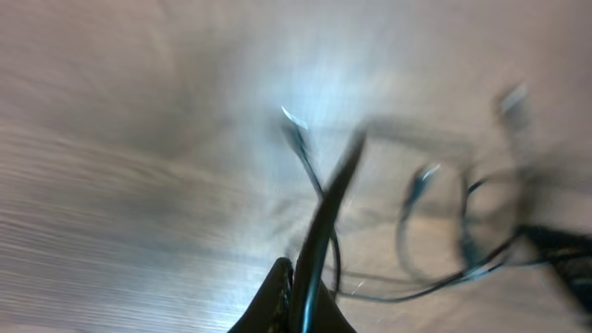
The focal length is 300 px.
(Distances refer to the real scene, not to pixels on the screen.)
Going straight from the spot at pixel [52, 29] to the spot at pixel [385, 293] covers 362 millimeters.
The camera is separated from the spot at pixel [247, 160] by 256 millimeters.
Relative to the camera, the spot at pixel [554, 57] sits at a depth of 299 millimeters.
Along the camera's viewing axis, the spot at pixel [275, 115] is 254 millimeters out.
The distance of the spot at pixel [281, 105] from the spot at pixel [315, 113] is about 30 millimeters.
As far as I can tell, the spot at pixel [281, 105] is 254 millimeters from the camera.
